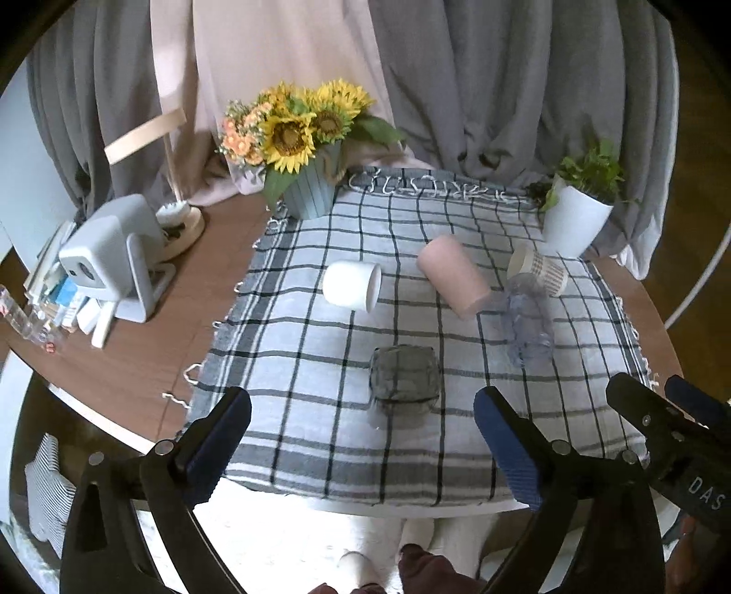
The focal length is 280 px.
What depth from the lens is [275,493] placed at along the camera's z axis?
0.251 metres

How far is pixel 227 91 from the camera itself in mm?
398

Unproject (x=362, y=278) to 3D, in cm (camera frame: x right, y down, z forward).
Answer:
(0.0, -3.8, 34.6)

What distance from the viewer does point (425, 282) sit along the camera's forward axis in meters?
0.429

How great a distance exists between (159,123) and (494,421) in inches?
22.62

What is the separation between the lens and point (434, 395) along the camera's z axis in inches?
8.88

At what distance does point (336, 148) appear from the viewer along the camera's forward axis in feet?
1.451

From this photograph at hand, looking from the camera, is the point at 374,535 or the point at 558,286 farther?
the point at 374,535

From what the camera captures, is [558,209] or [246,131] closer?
[246,131]

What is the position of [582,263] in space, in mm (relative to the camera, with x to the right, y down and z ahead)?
(481, -102, 469)

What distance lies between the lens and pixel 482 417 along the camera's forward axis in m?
0.099

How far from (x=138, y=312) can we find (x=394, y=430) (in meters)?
0.454

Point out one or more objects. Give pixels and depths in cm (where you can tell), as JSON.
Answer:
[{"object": "smoky clear glass", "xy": [404, 386]}, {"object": "checked cloth", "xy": [320, 434], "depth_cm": 28.6}, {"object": "white cup", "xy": [351, 284], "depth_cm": 34.9}, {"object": "checked paper cup", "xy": [539, 269], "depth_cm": 37.4}, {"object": "brown table", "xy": [151, 361], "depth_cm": 34.1}, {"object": "pink cup", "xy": [454, 276], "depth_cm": 36.2}]

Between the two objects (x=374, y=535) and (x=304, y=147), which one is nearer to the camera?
(x=304, y=147)

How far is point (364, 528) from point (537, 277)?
953mm

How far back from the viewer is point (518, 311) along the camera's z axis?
32.3 cm

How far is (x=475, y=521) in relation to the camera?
0.761 metres

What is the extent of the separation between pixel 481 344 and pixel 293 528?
3.070 feet
